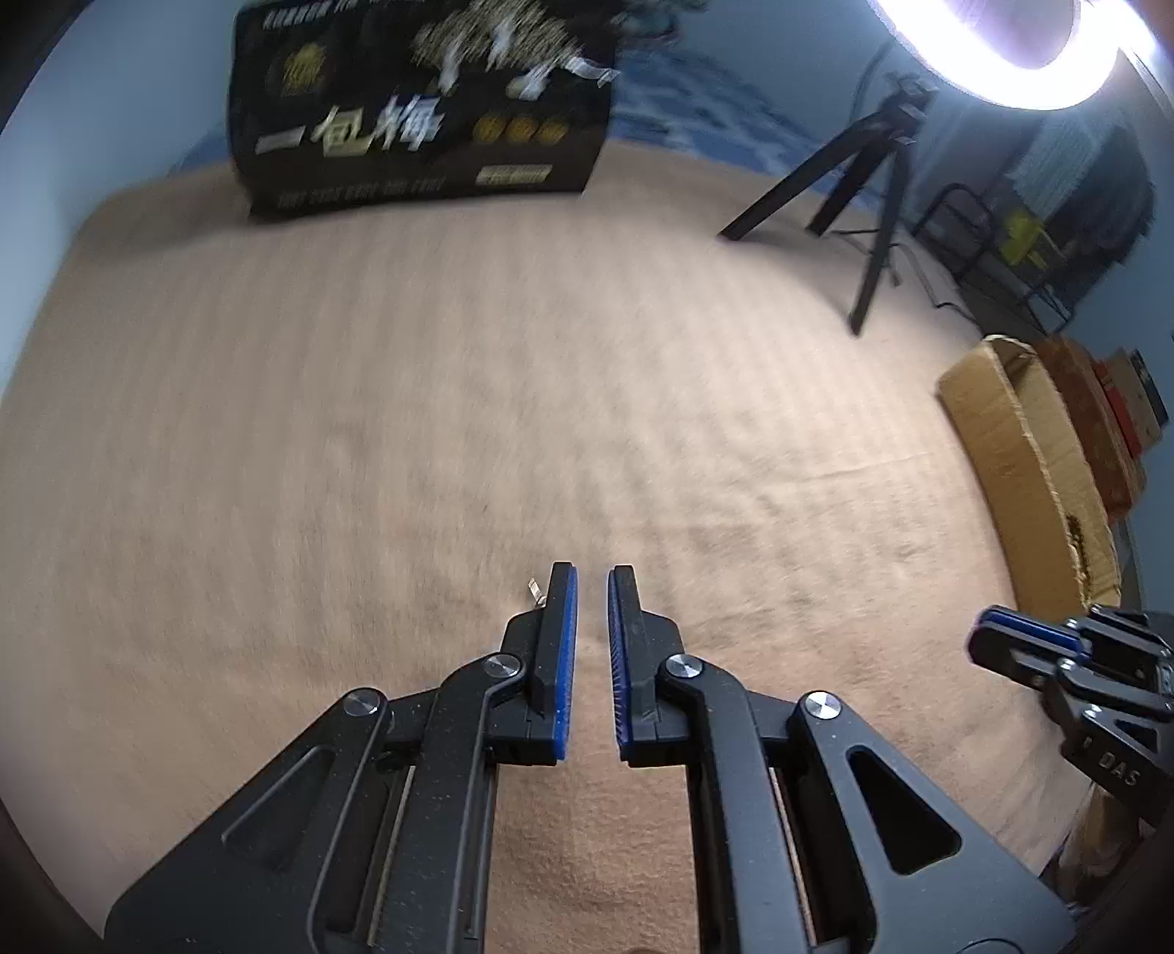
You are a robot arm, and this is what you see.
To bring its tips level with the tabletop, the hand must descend 2.5 cm.
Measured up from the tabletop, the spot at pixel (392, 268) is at 0.0 cm.
